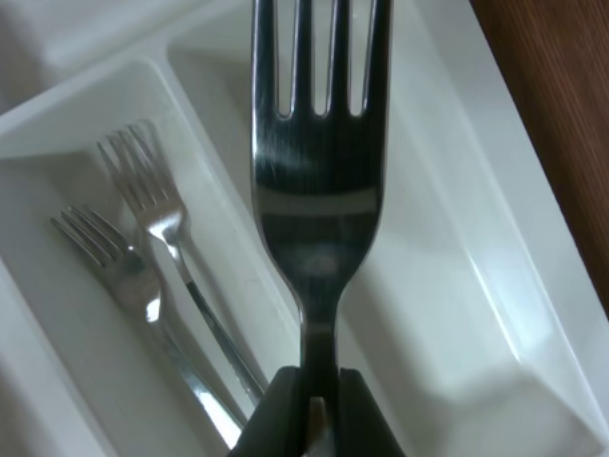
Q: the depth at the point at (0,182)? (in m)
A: 0.198
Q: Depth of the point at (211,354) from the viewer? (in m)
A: 0.234
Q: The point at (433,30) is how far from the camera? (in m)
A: 0.172
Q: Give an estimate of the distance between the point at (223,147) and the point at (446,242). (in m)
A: 0.124
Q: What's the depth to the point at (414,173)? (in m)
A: 0.224
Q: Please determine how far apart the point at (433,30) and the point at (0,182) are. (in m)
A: 0.200
